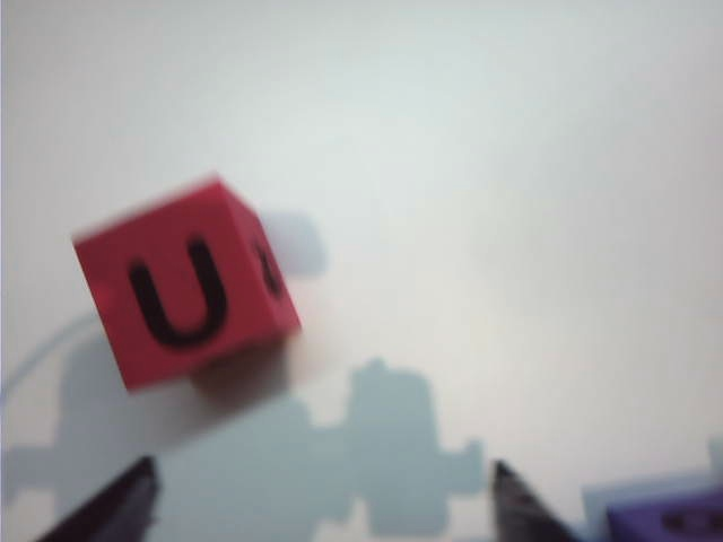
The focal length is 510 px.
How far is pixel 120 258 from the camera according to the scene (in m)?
0.159

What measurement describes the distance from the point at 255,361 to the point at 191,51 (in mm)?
130

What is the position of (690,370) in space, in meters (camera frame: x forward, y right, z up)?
(0.200, 0.124, -0.038)

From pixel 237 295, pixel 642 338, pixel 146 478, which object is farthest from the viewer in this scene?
pixel 642 338

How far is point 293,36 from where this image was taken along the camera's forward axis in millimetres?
210

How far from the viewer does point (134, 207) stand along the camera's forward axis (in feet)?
0.688

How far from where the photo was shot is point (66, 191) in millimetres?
211

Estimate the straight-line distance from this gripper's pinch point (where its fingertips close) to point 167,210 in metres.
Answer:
0.101

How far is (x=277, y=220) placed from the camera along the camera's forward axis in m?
0.208

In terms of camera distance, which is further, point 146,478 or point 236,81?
point 236,81

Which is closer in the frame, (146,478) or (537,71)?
(146,478)

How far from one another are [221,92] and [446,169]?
0.097m

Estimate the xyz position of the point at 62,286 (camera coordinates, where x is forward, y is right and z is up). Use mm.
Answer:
(209, -125, -6)

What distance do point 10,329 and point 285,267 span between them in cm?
11.4

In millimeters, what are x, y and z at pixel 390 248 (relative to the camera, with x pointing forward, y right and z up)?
(206, 8, 9)

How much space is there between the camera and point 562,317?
0.203 metres

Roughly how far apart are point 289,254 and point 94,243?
7.1 cm

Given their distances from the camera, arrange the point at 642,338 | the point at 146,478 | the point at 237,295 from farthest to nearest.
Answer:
the point at 642,338 > the point at 237,295 > the point at 146,478

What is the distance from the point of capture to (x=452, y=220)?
206 mm

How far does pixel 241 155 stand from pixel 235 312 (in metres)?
0.081

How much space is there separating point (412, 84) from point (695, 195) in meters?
0.121

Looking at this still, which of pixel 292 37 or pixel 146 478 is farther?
pixel 292 37

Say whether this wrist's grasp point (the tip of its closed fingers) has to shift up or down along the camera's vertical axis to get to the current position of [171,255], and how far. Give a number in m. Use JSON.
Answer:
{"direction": "up", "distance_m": 0.043}

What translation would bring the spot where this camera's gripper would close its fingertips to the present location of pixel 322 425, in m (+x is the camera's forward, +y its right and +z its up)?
(0.108, -0.010, -0.023)

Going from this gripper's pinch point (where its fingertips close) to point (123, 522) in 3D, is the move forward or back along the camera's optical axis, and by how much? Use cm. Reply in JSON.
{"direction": "back", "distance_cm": 1.8}

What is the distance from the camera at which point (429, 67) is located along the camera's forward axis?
209 mm

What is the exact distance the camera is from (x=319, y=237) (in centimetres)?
20.7
